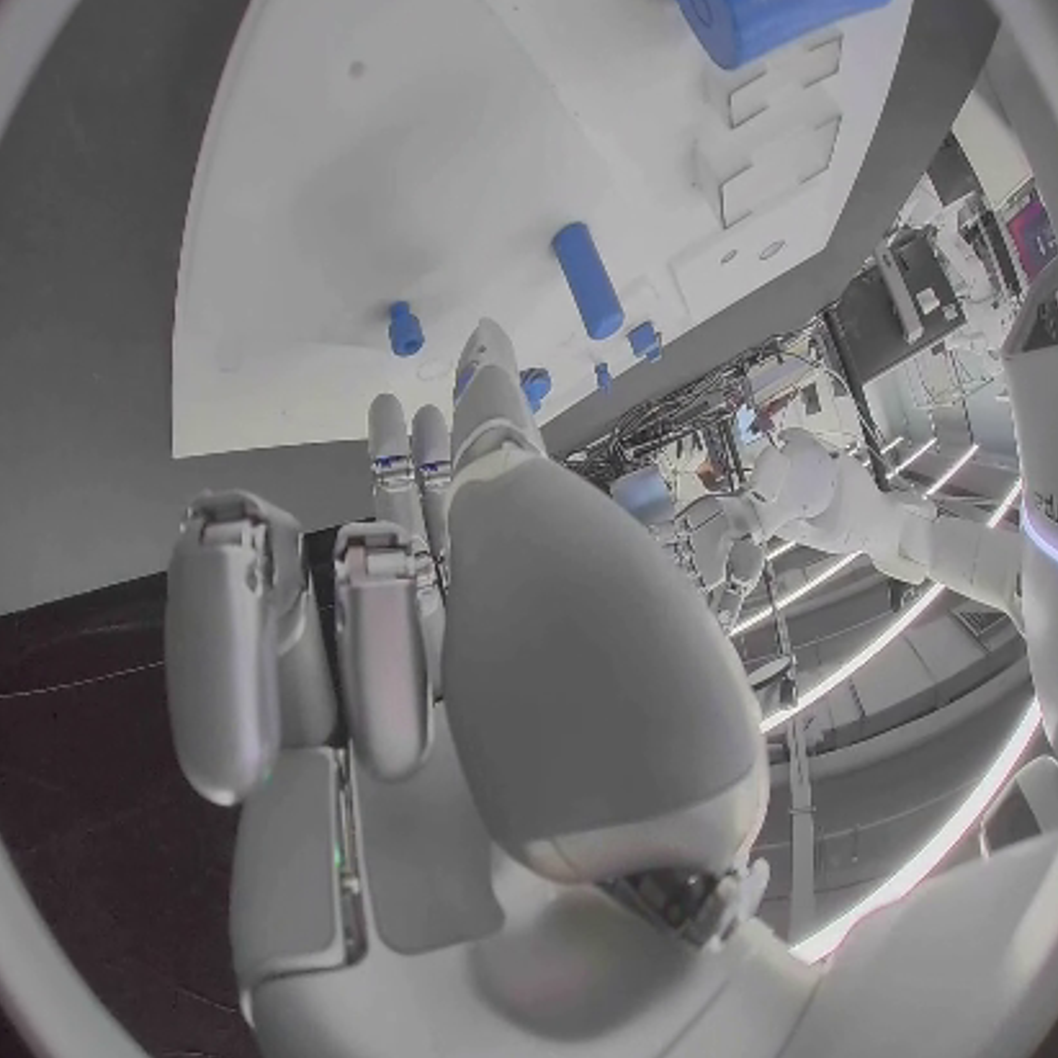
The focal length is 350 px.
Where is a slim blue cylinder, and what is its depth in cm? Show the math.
Location: (598, 305)
Endpoints: (566, 225), (610, 335)
Span in the image = √((610 - 566)² + (335 - 225)²) = 118 px
Physical span ≈ 4.5 cm
Depth = focal length × physical span / span in the image = 350 × 4.5 / 118 = 13.3 cm
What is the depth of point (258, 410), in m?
0.154
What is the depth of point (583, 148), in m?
0.105
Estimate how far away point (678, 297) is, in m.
0.245
